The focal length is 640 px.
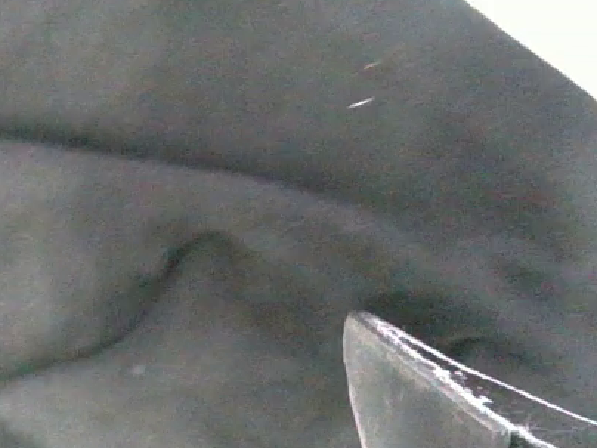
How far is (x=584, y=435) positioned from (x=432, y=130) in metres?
0.077

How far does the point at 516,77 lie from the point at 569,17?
14 mm

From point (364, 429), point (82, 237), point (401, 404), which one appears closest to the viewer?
point (401, 404)

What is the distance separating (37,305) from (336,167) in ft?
0.292

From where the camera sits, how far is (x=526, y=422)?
91 millimetres

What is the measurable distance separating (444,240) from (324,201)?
2.8 centimetres

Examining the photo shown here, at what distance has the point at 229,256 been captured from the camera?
161mm

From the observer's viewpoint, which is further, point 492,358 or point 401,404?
point 492,358

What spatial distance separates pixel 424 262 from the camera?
15.5 cm

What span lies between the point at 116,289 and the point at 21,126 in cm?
5.0

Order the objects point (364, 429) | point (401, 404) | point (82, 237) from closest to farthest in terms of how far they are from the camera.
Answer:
point (401, 404)
point (364, 429)
point (82, 237)

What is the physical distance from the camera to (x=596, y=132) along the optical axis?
0.466ft

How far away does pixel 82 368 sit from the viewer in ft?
0.569

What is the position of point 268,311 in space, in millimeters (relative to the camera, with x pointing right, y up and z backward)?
(-8, -22, -164)

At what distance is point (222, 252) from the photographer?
0.528ft

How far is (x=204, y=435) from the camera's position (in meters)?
0.174

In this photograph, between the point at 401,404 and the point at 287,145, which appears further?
the point at 287,145

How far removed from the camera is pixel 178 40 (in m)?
0.149

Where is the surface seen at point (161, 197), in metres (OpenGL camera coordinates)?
(-0.035, 0.007, -0.159)

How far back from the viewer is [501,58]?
5.54 inches

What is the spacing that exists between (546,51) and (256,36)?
59 millimetres

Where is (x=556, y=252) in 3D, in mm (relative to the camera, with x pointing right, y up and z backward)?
(55, -6, -153)
